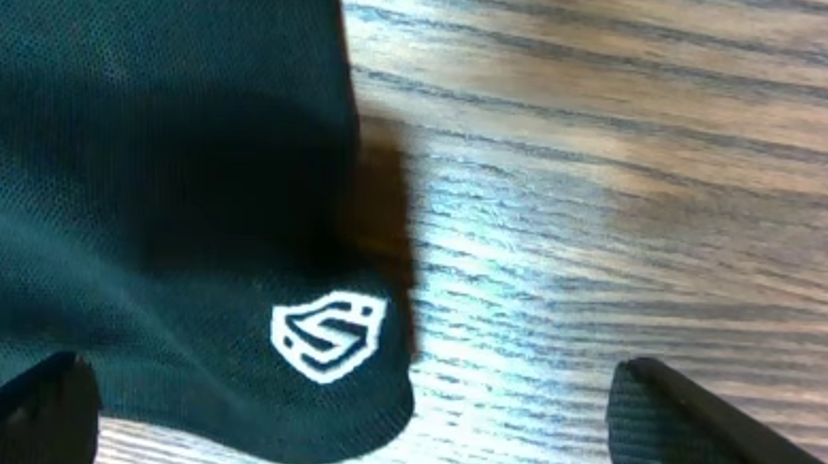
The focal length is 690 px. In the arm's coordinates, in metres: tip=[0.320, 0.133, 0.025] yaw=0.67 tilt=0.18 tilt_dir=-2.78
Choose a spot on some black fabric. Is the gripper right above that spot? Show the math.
Black fabric: pixel (20, 133)
Going straight down, the gripper lands at: (376, 286)
Error right in the image ≈ -0.069 m
Error up in the image ≈ 0.021 m
Image right, in the arm's axes = (cos(yaw), sin(yaw)) = (cos(0.67), sin(0.67)) = (0.784, 0.621)
Image up, in the arm's axes = (-sin(yaw), cos(yaw)) = (-0.621, 0.784)
Move = error right · image right + error up · image up = -0.069 · (0.784, 0.621) + 0.021 · (-0.621, 0.784) = (-0.067, -0.026) m
Target = tip + move = (0.320, 0.133) + (-0.067, -0.026) = (0.253, 0.107) m
Distance to move = √((-0.067)² + (-0.026)²) = 0.072 m
Lined up (within 0.02 m)? 0.072 ≥ 0.02, so no
